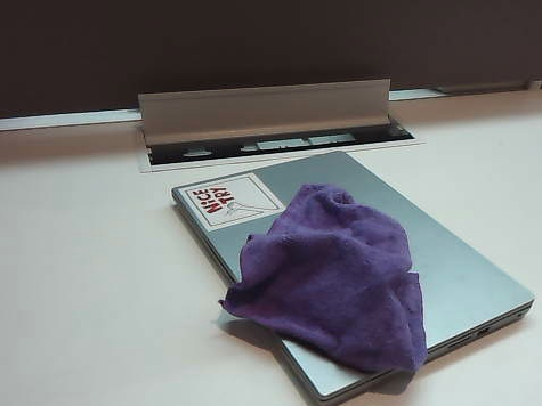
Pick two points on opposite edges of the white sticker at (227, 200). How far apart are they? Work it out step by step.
Actual span ≈ 8.7 cm
Opposite edges: (194, 209), (270, 190)
Span in pixels = √((270 - 194)² + (209 - 190)²) = 78 px
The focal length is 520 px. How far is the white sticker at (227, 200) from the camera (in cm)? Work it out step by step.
Distance from the camera = focal length × actual span / span in pixels = 520 × 8.7 / 78 = 58.0 cm
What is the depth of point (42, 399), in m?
0.38
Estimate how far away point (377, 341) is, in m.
0.38
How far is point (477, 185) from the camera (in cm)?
66.8
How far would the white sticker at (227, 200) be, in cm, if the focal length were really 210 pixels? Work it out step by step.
Distance from the camera = focal length × actual span / span in pixels = 210 × 8.7 / 78 = 23.4 cm
